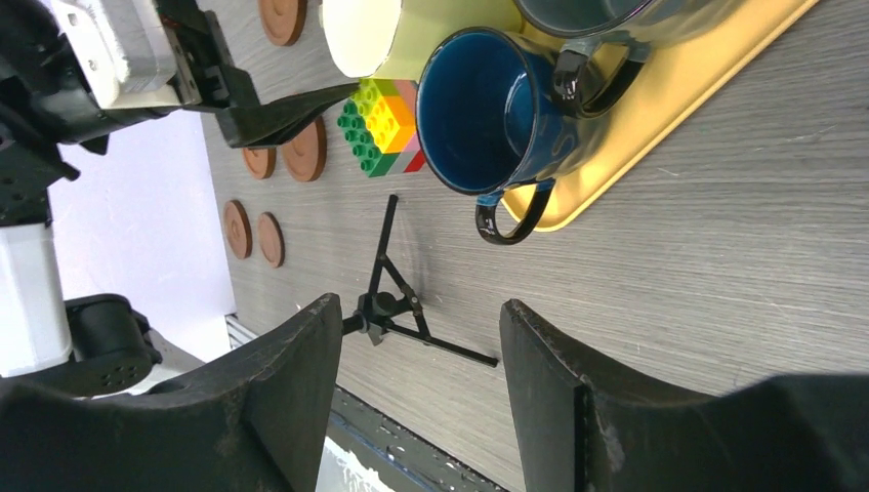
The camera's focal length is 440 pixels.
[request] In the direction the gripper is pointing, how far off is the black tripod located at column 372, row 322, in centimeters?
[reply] around 12.8 cm
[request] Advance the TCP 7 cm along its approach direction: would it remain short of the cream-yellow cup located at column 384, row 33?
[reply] yes
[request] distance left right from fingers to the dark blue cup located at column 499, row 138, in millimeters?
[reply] right 51 mm
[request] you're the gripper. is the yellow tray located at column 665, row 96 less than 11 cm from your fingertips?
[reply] no
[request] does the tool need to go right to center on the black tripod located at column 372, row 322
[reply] no
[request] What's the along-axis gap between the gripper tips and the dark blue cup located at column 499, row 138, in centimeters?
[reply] around 17.0 cm
